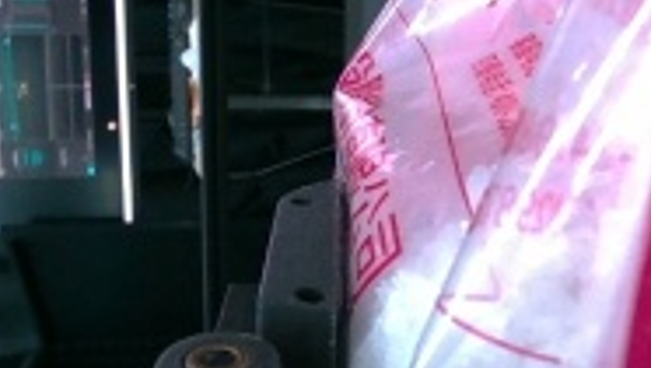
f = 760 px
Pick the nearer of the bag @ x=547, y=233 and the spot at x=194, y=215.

The bag @ x=547, y=233 is nearer.

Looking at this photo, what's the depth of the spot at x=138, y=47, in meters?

Somewhere near 1.765 meters.

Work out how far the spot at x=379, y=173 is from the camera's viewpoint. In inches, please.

The spot at x=379, y=173 sits about 3.6 inches away.

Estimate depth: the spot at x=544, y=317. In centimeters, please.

Looks like 6.0 centimeters.

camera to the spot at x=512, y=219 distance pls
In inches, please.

Somewhere near 2.5 inches.

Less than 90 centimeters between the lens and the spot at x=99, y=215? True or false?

False

